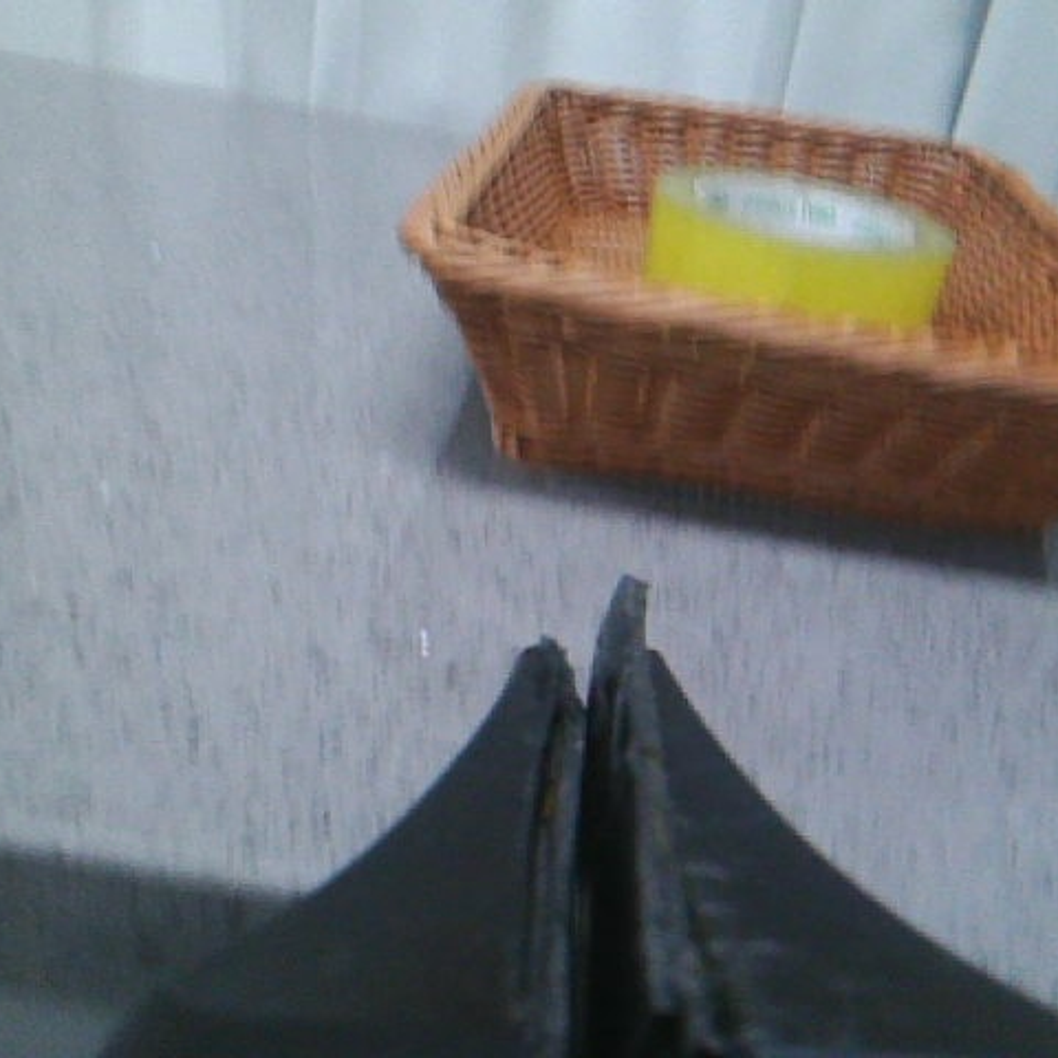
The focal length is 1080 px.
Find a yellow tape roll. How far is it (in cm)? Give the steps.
Pixel: (816, 247)
Opposite edges: (650, 214), (944, 273)
Apparent span = √((944 − 650)² + (273 − 214)²) = 300 px
Actual span ≈ 10.5 cm
Distance from the camera = focal length × actual span ÷ apparent span = 1080 × 10.5 ÷ 300 = 37.8 cm
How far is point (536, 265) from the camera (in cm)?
27.6
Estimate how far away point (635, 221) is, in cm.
57.3
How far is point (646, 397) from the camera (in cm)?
29.8
